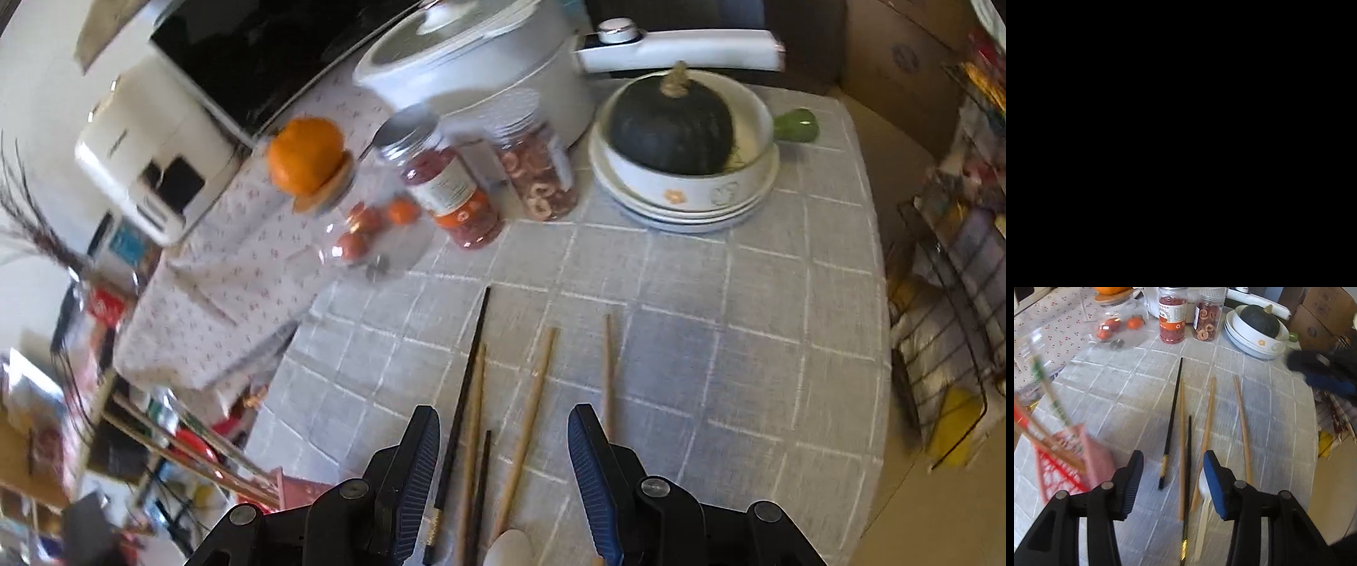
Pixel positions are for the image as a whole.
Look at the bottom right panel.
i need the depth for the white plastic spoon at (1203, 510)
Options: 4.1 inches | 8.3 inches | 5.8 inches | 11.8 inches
8.3 inches
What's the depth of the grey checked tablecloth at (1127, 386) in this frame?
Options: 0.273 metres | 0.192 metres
0.273 metres
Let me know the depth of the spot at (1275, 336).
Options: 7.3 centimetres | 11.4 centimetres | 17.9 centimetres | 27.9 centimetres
27.9 centimetres
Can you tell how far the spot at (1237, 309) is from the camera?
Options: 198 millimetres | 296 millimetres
296 millimetres
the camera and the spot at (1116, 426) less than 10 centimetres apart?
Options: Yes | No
No
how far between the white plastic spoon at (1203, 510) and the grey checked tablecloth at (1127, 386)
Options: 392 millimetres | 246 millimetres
246 millimetres
